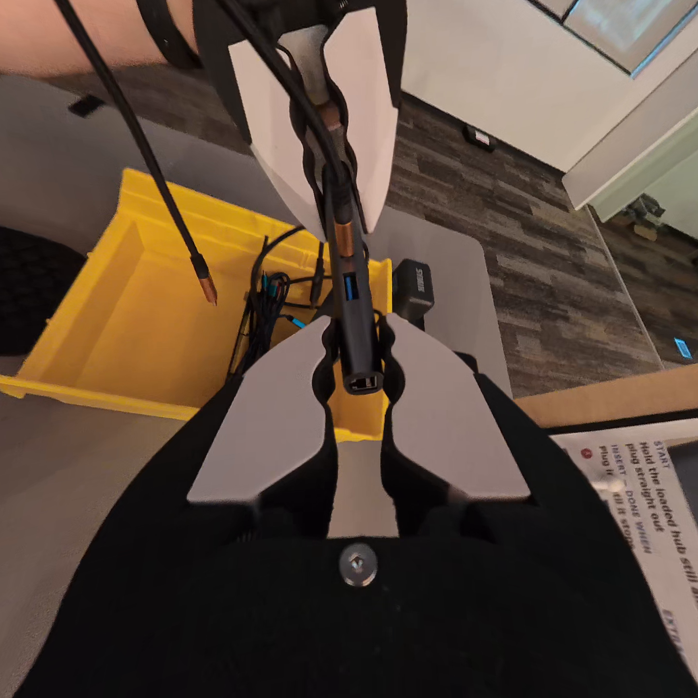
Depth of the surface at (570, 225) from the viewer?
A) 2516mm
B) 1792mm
A
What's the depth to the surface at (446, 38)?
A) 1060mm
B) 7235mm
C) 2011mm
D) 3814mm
C
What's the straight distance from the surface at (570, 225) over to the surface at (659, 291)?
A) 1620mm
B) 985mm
B
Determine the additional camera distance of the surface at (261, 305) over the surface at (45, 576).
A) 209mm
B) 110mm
B
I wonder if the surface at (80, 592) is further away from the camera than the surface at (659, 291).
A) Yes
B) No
B
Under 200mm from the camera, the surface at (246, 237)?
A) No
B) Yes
A
